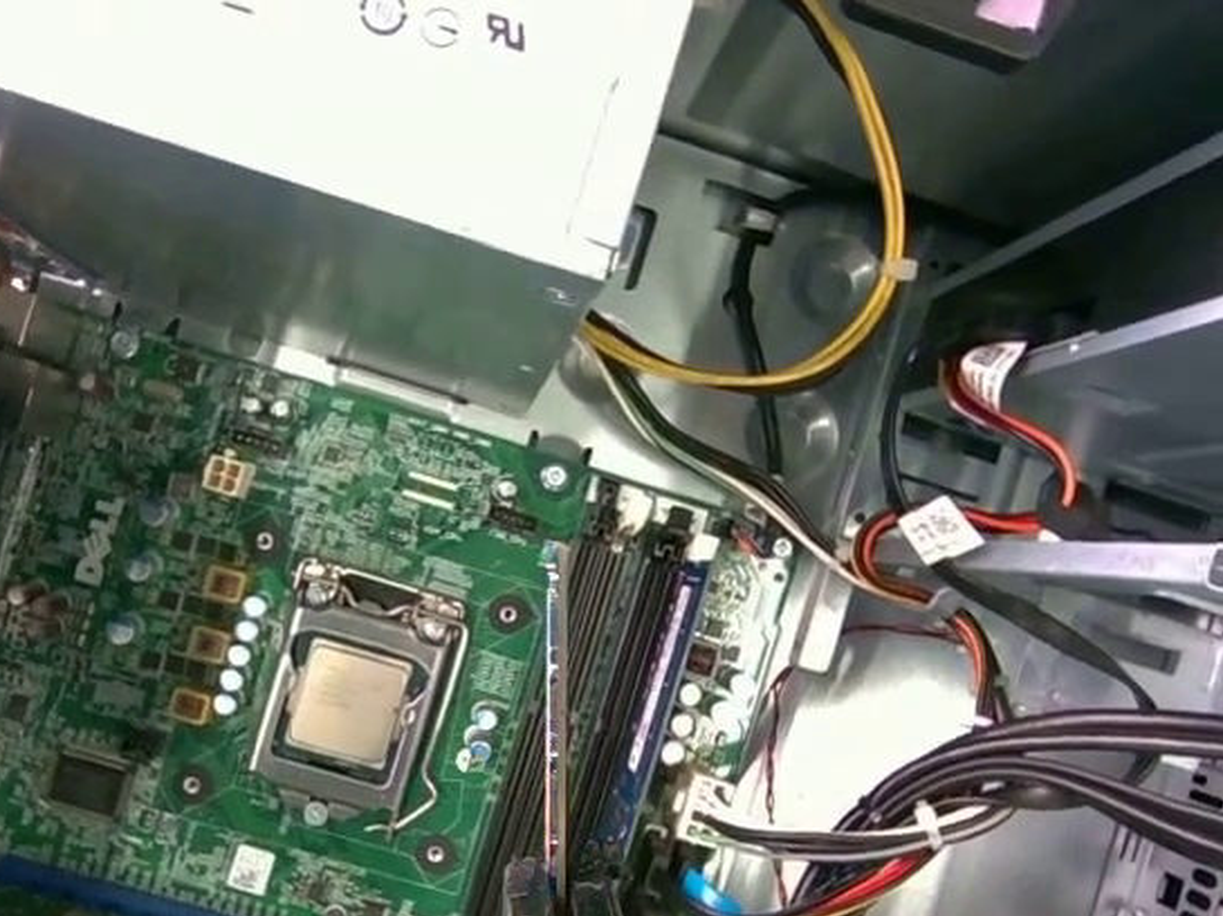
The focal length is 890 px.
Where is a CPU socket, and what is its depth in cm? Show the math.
Pixel: (369, 663)
Edges: (324, 801), (389, 581)
Span in pixels = √((389 - 324)² + (801 - 581)²) = 229 px
True span ≈ 6.7 cm
Distance = focal length · true span / span in pixels = 890 · 6.7 / 229 = 26.0 cm
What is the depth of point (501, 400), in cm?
25.4
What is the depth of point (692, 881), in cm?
24.6
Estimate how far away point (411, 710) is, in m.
0.260
